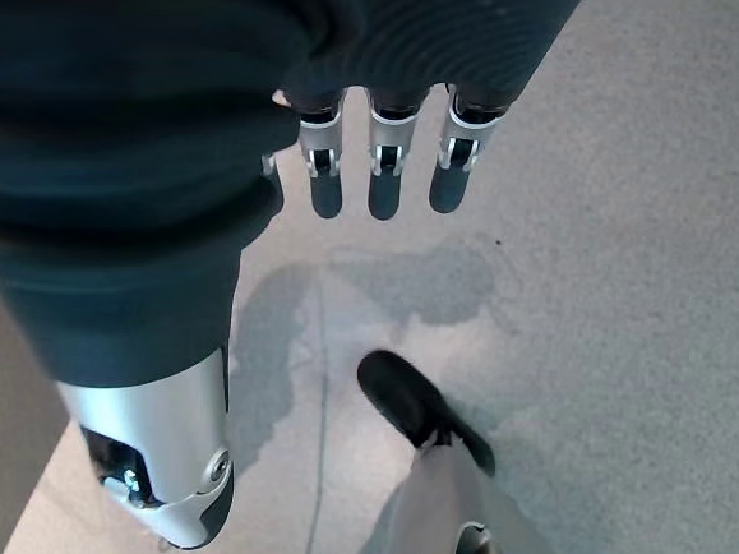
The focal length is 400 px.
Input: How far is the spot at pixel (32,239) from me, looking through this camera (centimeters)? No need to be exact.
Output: 6 cm
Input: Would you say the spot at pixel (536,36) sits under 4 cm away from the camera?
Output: No
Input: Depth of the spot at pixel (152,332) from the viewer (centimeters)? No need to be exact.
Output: 8 cm
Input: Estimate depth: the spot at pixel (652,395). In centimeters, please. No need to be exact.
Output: 48 cm
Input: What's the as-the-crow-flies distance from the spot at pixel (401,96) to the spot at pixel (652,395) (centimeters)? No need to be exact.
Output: 49 cm
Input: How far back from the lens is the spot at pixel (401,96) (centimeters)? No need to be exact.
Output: 15 cm
